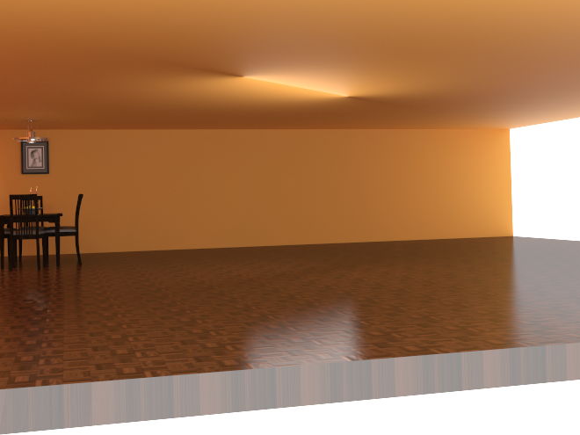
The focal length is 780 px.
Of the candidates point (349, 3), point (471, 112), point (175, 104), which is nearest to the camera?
point (349, 3)

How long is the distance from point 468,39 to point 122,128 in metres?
6.57

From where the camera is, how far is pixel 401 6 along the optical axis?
4196mm

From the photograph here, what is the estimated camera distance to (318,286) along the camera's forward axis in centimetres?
612

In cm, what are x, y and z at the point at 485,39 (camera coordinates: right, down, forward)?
(130, -118, 516)

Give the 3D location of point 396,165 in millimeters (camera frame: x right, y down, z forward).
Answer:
(1641, -800, 12018)

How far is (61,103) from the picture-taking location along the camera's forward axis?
782 centimetres

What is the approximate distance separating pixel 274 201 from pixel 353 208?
1.24 metres

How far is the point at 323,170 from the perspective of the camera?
38.3 ft

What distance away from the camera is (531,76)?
22.5 ft

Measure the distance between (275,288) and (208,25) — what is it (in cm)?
227

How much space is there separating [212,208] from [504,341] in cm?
786

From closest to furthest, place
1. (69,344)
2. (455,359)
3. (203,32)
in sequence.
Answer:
(455,359) < (69,344) < (203,32)

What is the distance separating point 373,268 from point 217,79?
2.38 metres

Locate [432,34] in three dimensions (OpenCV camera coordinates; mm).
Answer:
(914, -1170, 4967)

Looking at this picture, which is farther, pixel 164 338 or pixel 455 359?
pixel 164 338

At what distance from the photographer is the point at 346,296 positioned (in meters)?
5.44

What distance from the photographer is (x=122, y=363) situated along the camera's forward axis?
11.0ft

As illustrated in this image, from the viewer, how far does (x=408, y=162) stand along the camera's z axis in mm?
12075

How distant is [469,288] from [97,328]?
9.11 ft

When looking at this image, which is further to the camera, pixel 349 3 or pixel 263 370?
pixel 349 3

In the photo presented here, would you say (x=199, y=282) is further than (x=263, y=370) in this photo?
Yes

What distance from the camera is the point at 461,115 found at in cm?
1017
